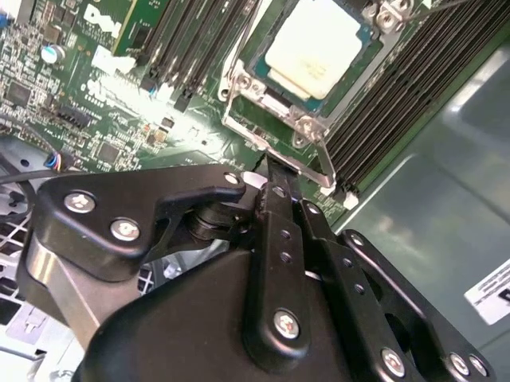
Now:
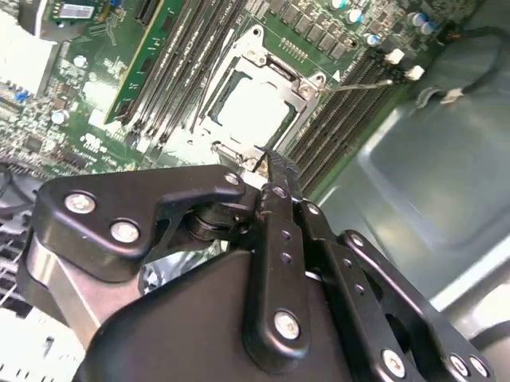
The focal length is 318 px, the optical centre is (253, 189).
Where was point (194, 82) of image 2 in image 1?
[234, 6]
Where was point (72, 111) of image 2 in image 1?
[69, 47]
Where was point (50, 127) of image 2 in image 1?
[40, 71]
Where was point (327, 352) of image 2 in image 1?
on the gripper
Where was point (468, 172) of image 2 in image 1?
out of view
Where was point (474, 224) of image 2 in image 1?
out of view
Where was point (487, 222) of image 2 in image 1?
out of view
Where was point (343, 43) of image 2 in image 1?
out of view
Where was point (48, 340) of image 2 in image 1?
[39, 352]
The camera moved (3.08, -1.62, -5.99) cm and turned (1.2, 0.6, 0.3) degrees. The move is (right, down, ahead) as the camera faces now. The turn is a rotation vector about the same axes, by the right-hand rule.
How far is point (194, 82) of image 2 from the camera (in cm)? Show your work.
Match in image 1: (234, 6)
Lens distortion: small
With the camera's turn undone = (234, 6) rotated by (-1.2, -0.6, -0.3) degrees = (230, 15)
Disparity in y = 15 - 82 = -67 px
Pixels from centre = 15 - 189 = -174 px
Depth = (focal length * move down - pixels from centre * move ahead) / disparity = (318 * (-1.62) - (-174) * (-5.99)) / (-67) = (-515.16 - 1042.26) / (-67) = -1557.42 / (-67) = 23.2 cm
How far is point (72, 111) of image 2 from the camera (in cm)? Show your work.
Match in image 1: (69, 47)
Lens distortion: small
With the camera's turn undone = (69, 47) rotated by (-1.2, -0.6, -0.3) degrees = (65, 55)
Disparity in y = 55 - 111 = -56 px
Pixels from centre = 55 - 189 = -134 px
Depth = (focal length * move down - pixels from centre * move ahead) / disparity = (318 * (-1.62) - (-134) * (-5.99)) / (-56) = (-515.16 - 802.66) / (-56) = -1317.82 / (-56) = 23.5 cm
